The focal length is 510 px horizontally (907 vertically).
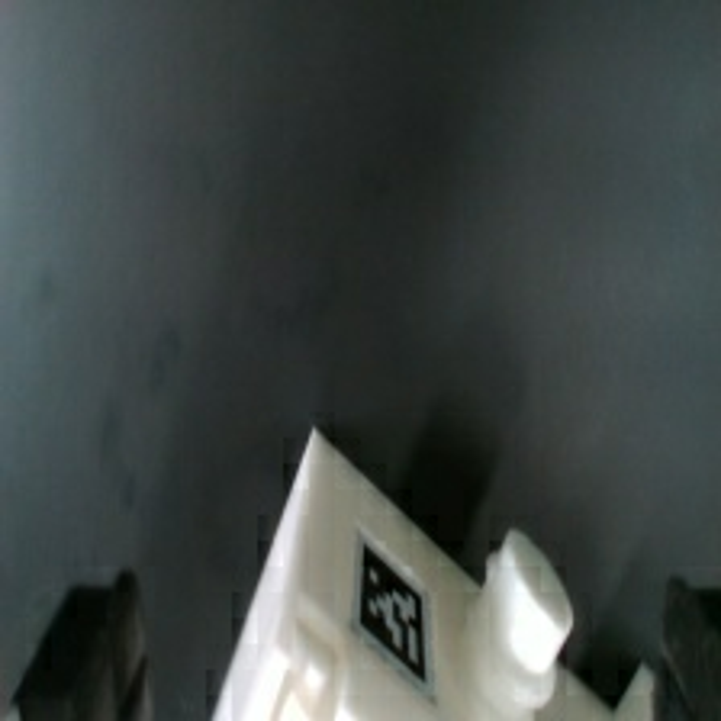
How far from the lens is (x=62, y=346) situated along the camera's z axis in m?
0.163

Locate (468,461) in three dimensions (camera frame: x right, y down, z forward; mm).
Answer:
(33, 20, 165)

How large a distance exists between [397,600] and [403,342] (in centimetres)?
4.3

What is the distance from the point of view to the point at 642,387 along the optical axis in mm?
157

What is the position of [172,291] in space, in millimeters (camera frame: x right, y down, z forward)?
(-60, -11, 157)

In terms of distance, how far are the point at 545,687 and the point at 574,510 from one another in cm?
4.5

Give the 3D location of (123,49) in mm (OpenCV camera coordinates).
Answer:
(-68, -48, 143)

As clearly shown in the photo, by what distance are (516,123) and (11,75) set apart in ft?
0.472

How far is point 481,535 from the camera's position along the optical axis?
0.559ft

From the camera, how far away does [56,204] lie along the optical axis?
153mm

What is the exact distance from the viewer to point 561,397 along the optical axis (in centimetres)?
15.9

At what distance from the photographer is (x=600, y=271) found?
0.150 meters

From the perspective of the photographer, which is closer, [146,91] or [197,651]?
[146,91]

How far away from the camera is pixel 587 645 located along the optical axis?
0.583ft

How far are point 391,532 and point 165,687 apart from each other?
9.6 centimetres

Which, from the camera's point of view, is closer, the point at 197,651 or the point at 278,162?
the point at 278,162

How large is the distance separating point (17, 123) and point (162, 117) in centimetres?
4.3

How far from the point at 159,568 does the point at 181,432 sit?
3.2cm

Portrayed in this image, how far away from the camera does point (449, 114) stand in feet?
0.466

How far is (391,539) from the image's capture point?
158 millimetres
